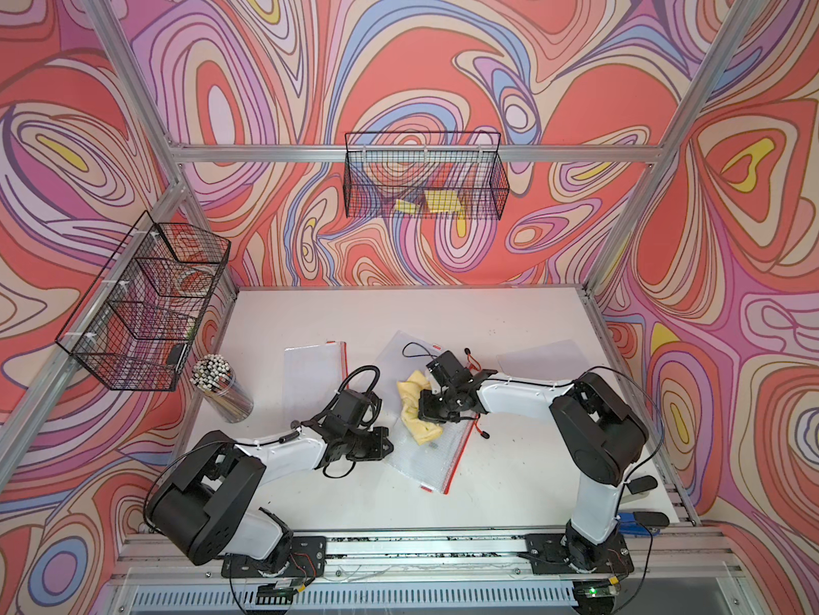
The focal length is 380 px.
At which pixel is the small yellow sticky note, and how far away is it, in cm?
(405, 206), 83.9 cm
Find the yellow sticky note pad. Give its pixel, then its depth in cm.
(438, 200), 91.5 cm
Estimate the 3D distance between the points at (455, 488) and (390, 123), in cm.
85.9
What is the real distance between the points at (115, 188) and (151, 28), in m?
0.317
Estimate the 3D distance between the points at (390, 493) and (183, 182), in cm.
90.9
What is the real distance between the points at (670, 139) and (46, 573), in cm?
148.1
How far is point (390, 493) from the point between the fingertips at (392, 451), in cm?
9.1
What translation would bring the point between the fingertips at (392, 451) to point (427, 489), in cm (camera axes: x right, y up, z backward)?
7.8, -7.1, 4.3
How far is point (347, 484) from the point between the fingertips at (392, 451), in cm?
12.5
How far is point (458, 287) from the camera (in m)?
1.269
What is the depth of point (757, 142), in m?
0.688
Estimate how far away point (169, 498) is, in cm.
44.7
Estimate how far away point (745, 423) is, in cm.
71.3
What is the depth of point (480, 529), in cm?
79.9
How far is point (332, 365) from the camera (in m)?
1.039
